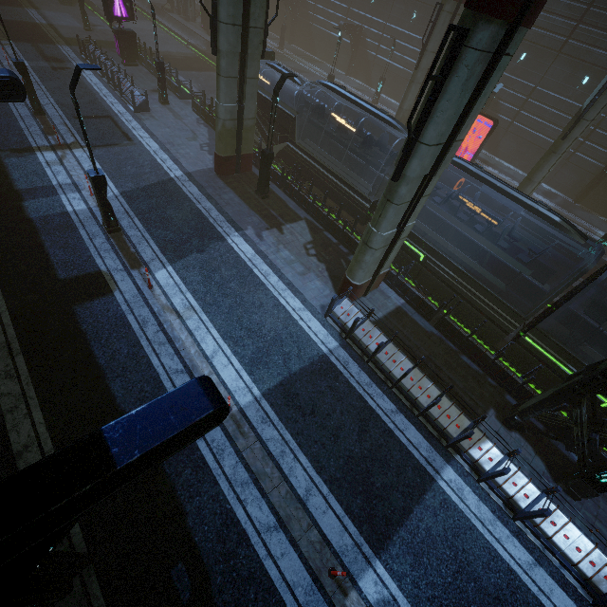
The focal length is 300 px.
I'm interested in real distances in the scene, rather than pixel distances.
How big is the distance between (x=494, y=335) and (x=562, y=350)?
2269 mm

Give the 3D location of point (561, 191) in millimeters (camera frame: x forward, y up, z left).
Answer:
(27906, 10334, -23677)

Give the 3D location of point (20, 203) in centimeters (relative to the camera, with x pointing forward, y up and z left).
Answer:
(1252, 413, 1167)

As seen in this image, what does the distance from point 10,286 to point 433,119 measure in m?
13.8

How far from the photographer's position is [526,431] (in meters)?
10.3

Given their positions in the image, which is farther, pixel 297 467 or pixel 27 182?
pixel 27 182

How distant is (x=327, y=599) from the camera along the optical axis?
22.5 feet

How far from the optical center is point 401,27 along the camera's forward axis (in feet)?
108

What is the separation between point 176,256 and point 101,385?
5.77 m

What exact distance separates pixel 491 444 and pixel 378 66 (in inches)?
1666

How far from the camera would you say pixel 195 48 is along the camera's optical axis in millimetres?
34625

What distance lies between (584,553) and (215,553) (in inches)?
379

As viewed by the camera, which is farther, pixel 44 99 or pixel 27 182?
pixel 44 99

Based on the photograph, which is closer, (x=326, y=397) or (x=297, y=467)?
(x=297, y=467)

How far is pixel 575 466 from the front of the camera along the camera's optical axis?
1031 centimetres

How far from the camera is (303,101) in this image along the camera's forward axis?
18.5m

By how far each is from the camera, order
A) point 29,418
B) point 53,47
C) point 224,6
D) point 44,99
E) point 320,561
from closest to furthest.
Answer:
point 320,561, point 29,418, point 224,6, point 44,99, point 53,47

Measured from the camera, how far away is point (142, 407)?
394 cm

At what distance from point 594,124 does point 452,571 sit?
1328 inches

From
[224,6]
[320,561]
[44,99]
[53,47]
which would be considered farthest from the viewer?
[53,47]

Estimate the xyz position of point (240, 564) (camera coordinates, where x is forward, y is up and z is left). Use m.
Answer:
(6.89, -5.93, 1.43)

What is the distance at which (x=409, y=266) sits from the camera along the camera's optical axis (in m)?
13.9

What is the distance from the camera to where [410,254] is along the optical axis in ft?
47.1
